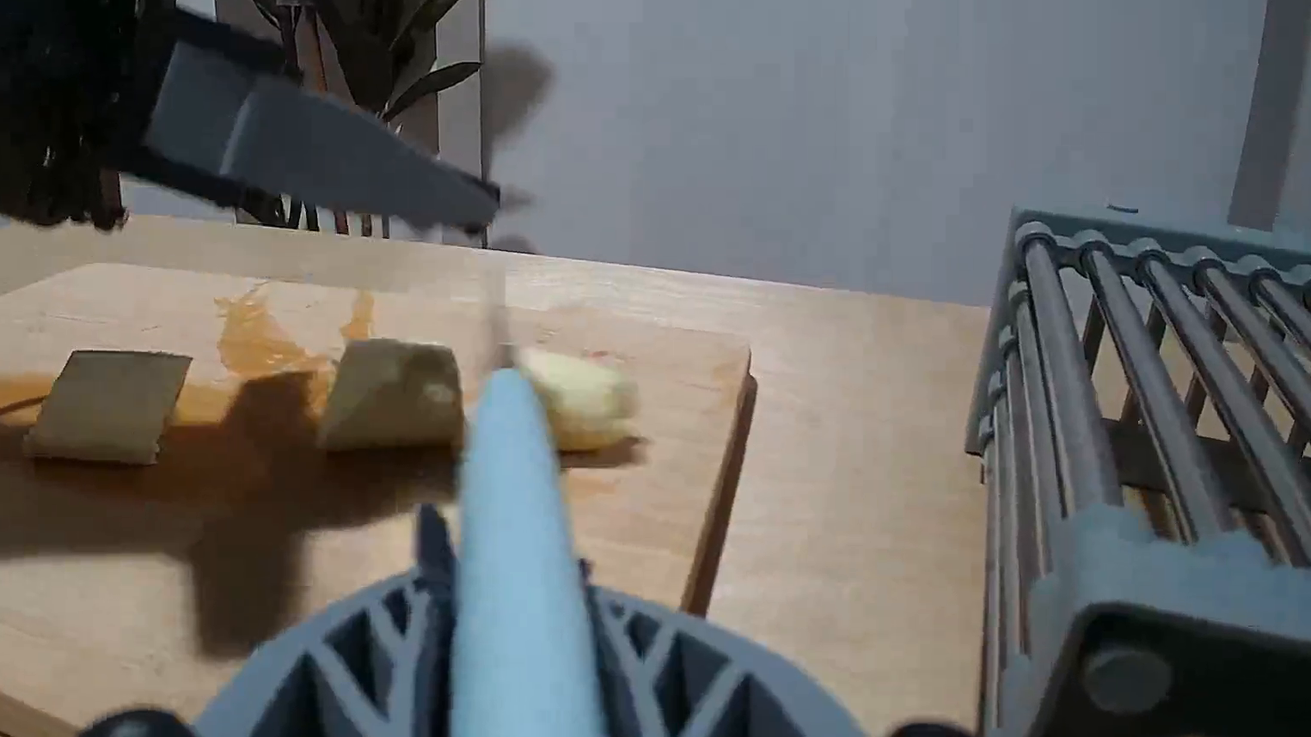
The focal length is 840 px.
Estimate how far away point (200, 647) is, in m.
0.178
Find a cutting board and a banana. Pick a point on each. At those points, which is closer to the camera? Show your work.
Cutting board: at (115, 577), depth ≈ 20.0 cm
Banana: at (104, 408), depth ≈ 23.7 cm
Compare the depths: 20.0 < 23.7
Closer: cutting board
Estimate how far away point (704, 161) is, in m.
1.573
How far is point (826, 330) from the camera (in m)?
0.400
